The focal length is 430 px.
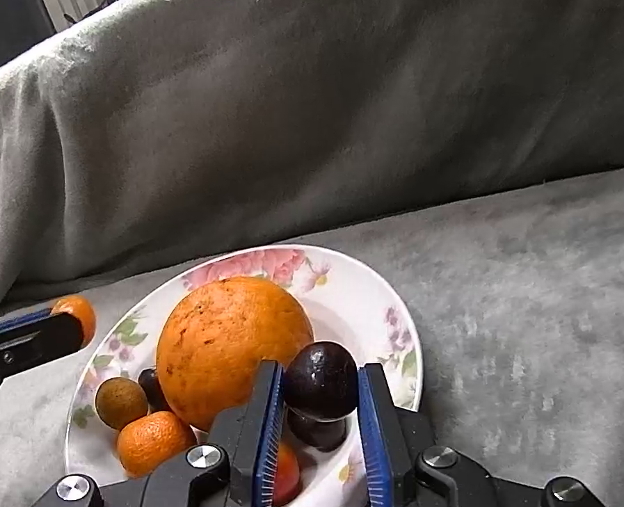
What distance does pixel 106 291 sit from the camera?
324mm

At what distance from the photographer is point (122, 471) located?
17.0cm

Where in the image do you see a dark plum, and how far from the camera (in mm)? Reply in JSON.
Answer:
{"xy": [321, 388], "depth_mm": 114}

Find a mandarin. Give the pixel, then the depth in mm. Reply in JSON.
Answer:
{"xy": [156, 444], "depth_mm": 157}

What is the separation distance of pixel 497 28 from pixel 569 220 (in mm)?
121

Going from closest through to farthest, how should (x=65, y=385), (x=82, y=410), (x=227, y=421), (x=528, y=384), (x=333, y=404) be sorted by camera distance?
1. (x=227, y=421)
2. (x=333, y=404)
3. (x=528, y=384)
4. (x=82, y=410)
5. (x=65, y=385)

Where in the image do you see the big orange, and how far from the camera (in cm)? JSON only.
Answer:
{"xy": [236, 350], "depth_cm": 15.3}

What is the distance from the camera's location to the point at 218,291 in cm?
17.8

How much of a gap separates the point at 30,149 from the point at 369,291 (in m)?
0.25

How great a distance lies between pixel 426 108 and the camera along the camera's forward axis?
0.24m

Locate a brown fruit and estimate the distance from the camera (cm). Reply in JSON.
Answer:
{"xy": [121, 402], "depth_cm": 17.7}

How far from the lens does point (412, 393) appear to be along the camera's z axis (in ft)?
0.49

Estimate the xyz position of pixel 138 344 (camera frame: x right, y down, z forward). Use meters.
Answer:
(-0.100, 0.052, 0.228)

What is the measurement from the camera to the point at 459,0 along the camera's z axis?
0.646ft

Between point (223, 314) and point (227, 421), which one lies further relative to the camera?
point (223, 314)

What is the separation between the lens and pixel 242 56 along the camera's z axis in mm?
225

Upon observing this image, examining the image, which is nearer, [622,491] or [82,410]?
[622,491]

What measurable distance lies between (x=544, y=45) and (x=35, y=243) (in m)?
0.40

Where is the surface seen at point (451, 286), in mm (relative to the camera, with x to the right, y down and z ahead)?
(75, 18, 220)

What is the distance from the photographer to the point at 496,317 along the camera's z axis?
194 millimetres

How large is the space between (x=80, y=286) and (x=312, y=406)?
0.31m

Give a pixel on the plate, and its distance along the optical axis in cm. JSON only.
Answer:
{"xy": [382, 301], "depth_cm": 19.1}
